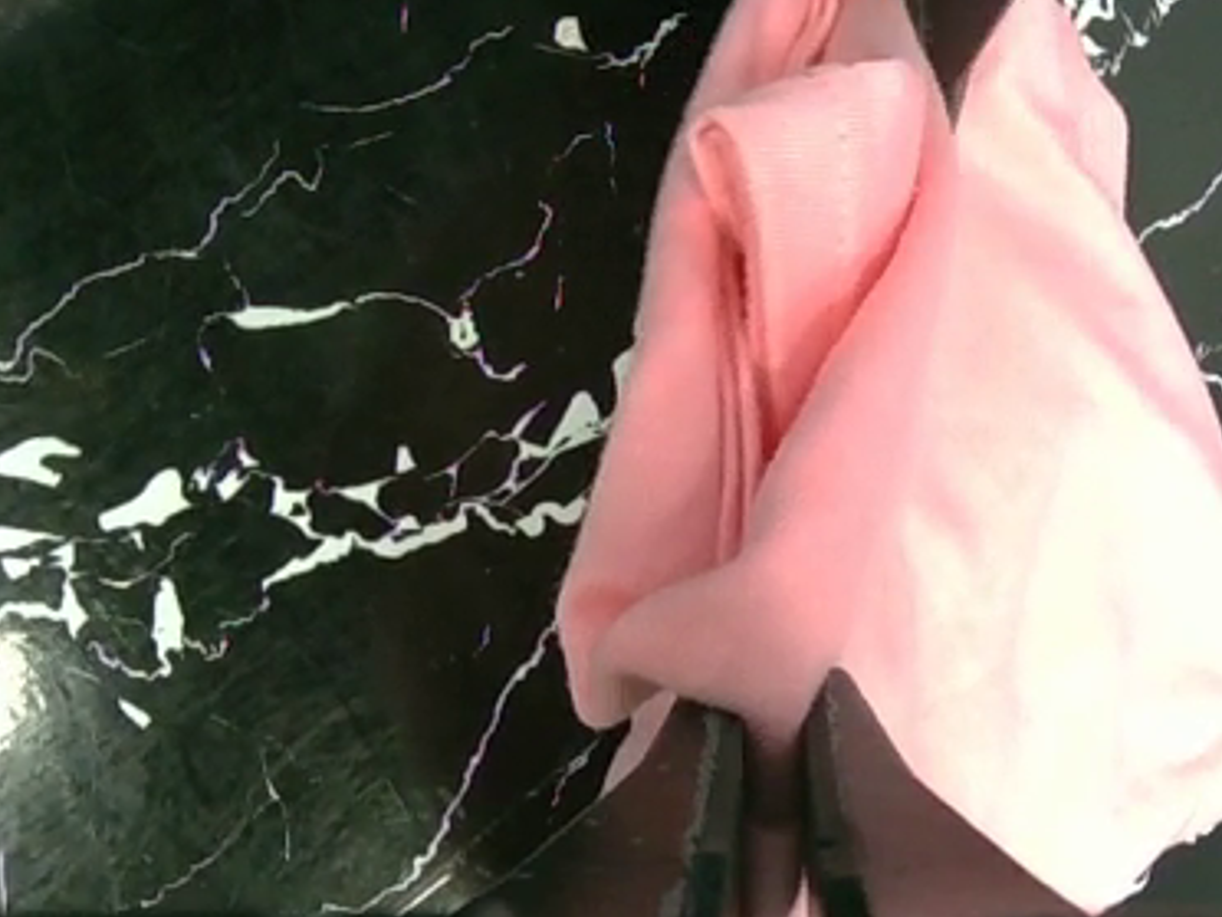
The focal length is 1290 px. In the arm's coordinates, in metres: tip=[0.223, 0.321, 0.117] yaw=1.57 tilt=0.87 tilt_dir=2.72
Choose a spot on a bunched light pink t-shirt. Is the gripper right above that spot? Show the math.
Bunched light pink t-shirt: at (941, 484)
Going straight down, the gripper lands at: (535, 585)
Offset right in the image ≈ 0.064 m
Offset up in the image ≈ 0.019 m
Image right, in the arm's axes = (cos(yaw), sin(yaw)) = (cos(1.57), sin(1.57)) = (0.001, 1.000)
Image up, in the arm's axes = (-sin(yaw), cos(yaw)) = (-1.000, 0.001)
Move = offset right * image right + offset up * image up = 0.064 * (0.001, 1.000) + 0.019 * (-1.000, 0.001) = (-0.019, 0.064) m
Goal = tip + move = (0.223, 0.321) + (-0.019, 0.064) = (0.204, 0.385) m
Length of the move = sqrt((-0.019)^2 + 0.064^2) = 0.067 m
Lined up (within 0.02 m)? 0.067 >= 0.02, so no
